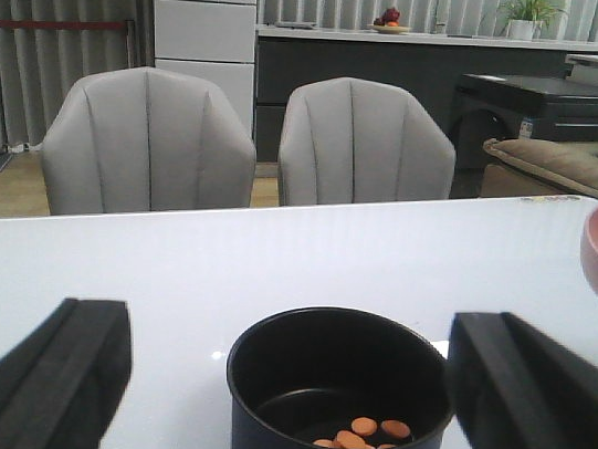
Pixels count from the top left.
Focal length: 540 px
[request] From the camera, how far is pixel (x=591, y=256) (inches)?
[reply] Roughly 16.9 in.
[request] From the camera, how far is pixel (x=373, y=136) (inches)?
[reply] Roughly 57.1 in.
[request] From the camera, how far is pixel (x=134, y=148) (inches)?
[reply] Roughly 52.4 in.
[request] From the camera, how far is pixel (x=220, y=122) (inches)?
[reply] Roughly 52.0 in.
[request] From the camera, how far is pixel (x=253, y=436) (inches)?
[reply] Roughly 14.3 in.
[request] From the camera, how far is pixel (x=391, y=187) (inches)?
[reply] Roughly 57.8 in.
